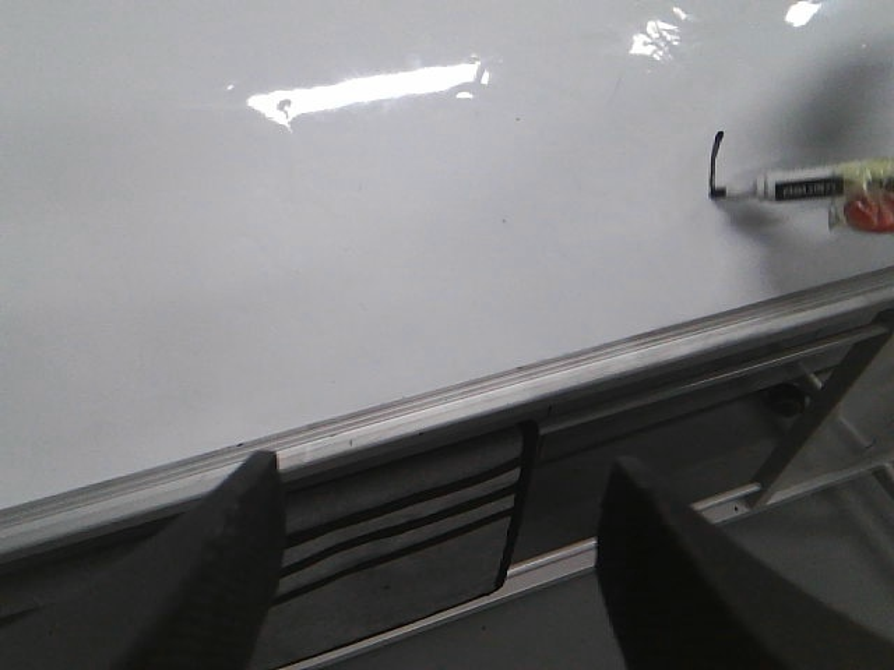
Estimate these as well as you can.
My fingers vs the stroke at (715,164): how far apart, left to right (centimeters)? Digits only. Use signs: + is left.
-13.7
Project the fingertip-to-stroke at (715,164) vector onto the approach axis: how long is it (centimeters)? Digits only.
25.0
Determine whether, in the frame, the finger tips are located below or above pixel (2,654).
above
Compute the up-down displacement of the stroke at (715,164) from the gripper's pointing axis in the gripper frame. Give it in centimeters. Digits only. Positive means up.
1.8
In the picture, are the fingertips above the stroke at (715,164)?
no
